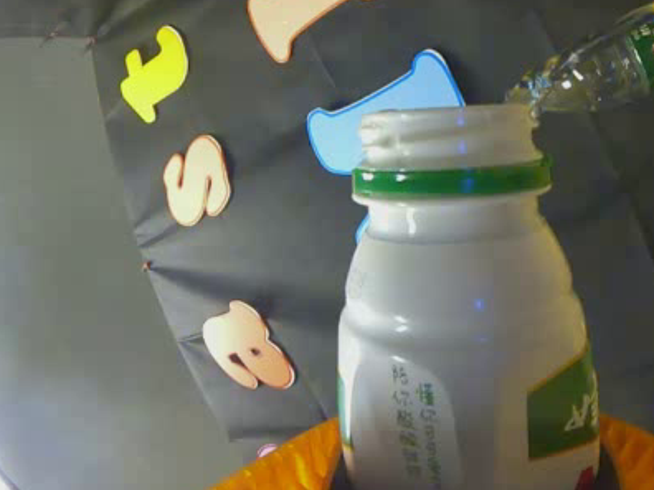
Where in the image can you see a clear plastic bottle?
(649, 51)

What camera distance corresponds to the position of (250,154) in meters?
0.951

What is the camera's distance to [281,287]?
3.274 ft

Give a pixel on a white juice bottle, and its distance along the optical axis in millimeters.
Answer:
[463, 378], 85 millimeters

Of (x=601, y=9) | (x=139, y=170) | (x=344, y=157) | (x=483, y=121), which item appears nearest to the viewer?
(x=483, y=121)

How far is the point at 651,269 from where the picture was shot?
24.83 inches

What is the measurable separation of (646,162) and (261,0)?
69.4cm

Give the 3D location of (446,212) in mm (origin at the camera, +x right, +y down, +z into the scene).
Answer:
(19, -6, 87)

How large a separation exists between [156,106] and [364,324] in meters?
1.093

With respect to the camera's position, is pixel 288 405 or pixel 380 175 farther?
pixel 288 405

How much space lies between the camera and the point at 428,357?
0.087m

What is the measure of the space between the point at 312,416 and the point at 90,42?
1.071 m

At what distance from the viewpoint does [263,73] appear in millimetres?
889

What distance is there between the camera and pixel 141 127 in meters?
1.112

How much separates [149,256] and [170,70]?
1.540ft

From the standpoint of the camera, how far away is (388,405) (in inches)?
3.66

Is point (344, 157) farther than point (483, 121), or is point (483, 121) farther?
point (344, 157)

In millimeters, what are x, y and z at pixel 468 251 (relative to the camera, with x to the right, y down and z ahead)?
(23, 1, 87)

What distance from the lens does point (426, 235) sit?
90 mm
